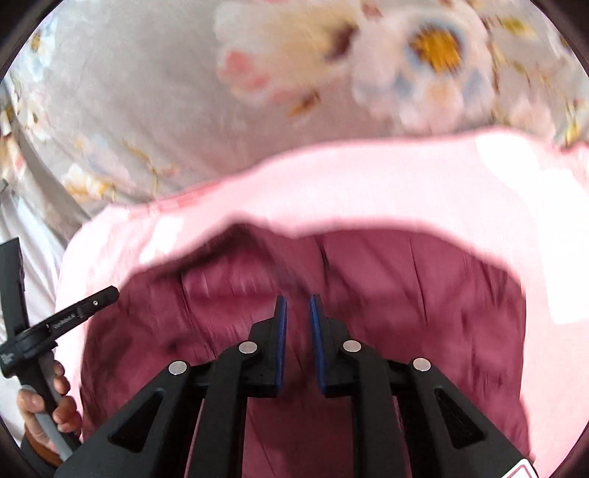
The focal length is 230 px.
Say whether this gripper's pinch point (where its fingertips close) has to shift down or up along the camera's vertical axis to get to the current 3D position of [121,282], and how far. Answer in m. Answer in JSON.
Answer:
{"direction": "down", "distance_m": 0.028}

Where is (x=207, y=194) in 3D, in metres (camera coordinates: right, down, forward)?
(-0.157, -0.091, 0.376)

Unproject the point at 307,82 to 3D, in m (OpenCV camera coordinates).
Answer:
(0.014, -0.189, 0.214)

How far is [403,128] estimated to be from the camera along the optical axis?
0.857ft

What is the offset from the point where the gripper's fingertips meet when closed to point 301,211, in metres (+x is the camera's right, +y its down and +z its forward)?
(0.005, -0.073, 0.109)

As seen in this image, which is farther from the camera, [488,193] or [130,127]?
[130,127]

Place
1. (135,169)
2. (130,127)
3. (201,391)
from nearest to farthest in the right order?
(201,391), (130,127), (135,169)

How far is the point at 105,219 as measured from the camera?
41.2 cm

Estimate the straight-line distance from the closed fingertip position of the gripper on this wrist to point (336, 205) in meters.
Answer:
0.129

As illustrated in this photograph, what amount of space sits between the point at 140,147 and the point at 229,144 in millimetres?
164

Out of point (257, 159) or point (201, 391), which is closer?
point (201, 391)

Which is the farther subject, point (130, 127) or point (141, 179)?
point (141, 179)

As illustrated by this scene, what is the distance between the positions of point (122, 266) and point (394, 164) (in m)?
0.468

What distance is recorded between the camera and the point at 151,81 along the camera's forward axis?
18.8cm

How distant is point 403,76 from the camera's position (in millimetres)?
194

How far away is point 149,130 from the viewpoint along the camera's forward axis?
0.852ft

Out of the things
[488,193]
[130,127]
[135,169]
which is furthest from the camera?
[135,169]

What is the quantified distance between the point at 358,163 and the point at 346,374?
0.246 meters

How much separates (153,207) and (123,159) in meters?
0.133

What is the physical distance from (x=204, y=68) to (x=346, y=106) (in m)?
0.180

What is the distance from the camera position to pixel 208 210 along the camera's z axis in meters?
0.337

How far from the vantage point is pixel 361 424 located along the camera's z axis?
0.143 ft

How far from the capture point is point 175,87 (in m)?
0.203

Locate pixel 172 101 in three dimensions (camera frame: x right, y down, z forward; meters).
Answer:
(-0.161, -0.189, 0.221)

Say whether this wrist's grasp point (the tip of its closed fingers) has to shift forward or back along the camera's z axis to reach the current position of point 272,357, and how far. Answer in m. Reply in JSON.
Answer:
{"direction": "back", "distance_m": 0.054}

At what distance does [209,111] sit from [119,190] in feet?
1.022

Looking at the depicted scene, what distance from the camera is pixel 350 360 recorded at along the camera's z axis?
0.070 m
